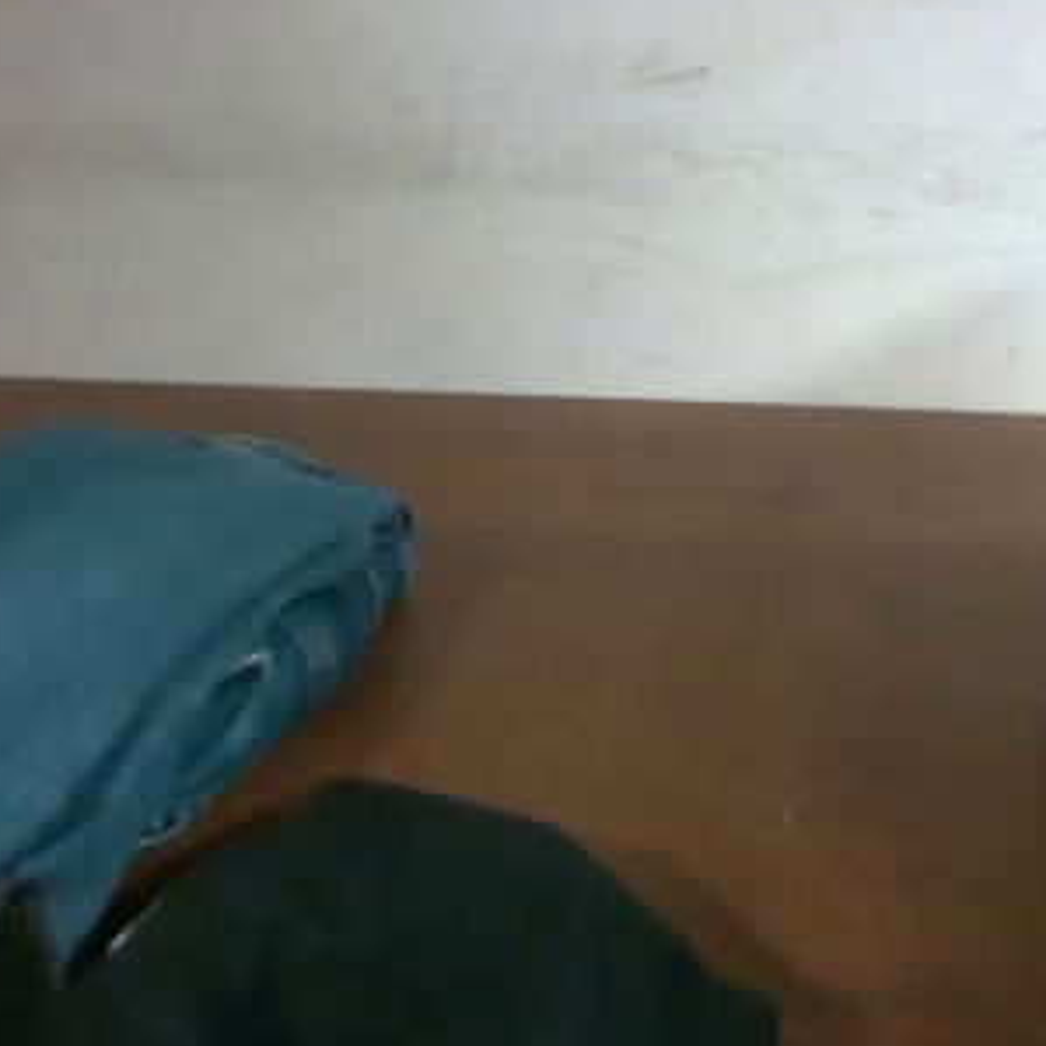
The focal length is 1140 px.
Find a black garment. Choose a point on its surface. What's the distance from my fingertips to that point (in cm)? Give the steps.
Where the fingertips would meet: pixel (609, 933), depth: about 9.5 cm
Black garment: pixel (400, 988), depth: about 24.5 cm
Forward = object depth - fingertip depth = 24.5 - 9.5 = 15.0 cm
Right of the fingertips: about -4.7 cm
Down from the fingertips: about 6.5 cm
Straight-line distance = sqrt(forward^2 + right^2 + down^2) = sqrt(15.0^2 + (-4.7)^2 + 6.5^2) = 17.0 cm
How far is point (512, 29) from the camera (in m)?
0.545
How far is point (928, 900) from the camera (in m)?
0.319
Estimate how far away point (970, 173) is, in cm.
55.7
